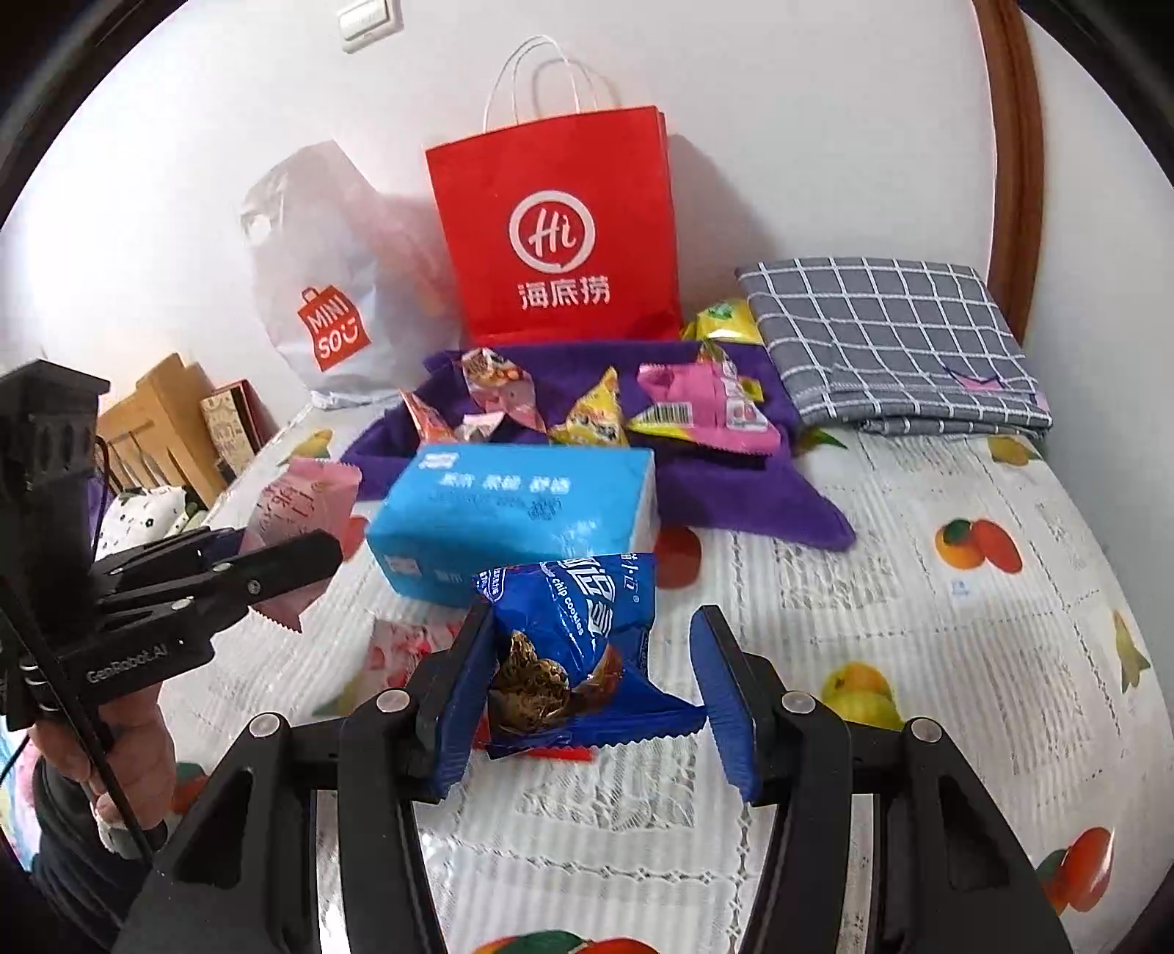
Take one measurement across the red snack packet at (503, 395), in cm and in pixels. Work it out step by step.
True size: about 4.4 cm
Endpoints: (494, 411), (519, 367)
Size in pixels = sqrt((519 - 494)^2 + (411 - 367)^2) = 51 px
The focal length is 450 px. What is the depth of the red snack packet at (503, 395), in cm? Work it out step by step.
Distance = focal length * true size / size in pixels = 450 * 4.4 / 51 = 38.8 cm
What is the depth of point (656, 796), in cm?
16.2
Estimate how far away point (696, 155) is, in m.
0.389
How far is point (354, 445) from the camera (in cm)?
35.1
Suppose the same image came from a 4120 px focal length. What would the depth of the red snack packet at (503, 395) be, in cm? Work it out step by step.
Distance = focal length * true size / size in pixels = 4120 * 4.4 / 51 = 355.5 cm
